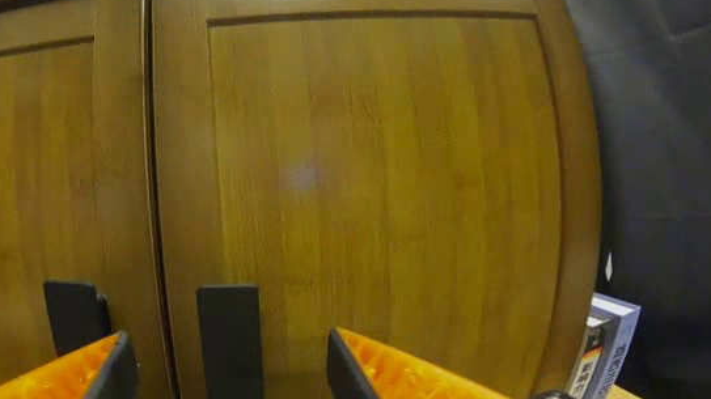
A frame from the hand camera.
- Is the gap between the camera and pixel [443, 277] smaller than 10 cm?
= No
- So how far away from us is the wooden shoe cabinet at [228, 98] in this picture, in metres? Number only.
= 0.214
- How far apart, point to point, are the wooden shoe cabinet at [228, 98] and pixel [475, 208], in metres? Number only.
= 0.161
